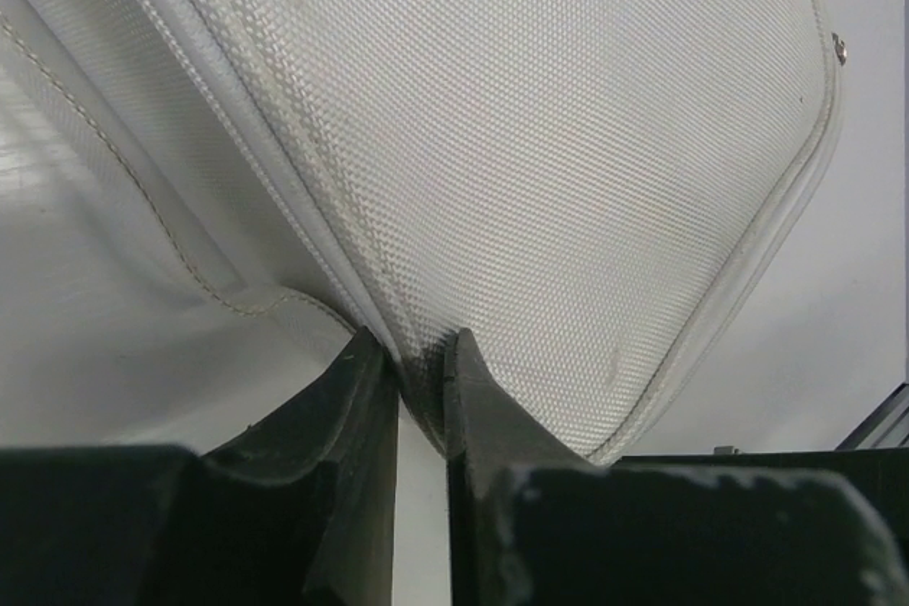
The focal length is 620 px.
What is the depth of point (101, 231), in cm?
17.4
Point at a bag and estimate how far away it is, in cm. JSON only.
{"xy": [448, 123], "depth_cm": 13.7}
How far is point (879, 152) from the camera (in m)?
0.524
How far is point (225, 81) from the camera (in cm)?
11.1
